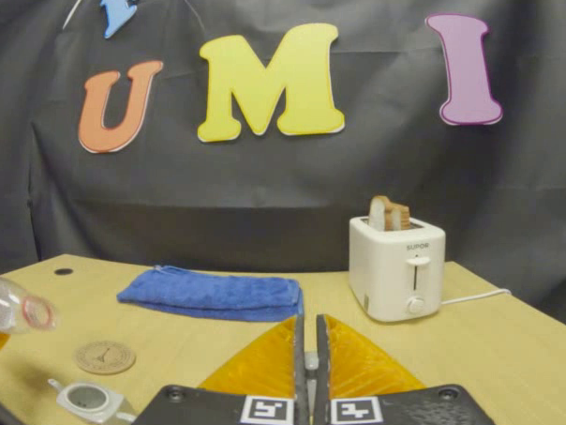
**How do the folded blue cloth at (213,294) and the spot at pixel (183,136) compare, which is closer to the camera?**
Closer: the folded blue cloth at (213,294)

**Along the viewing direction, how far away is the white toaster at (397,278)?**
It's roughly 40.2 cm from the lens.

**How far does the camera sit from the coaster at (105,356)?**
32.4 cm, roughly.

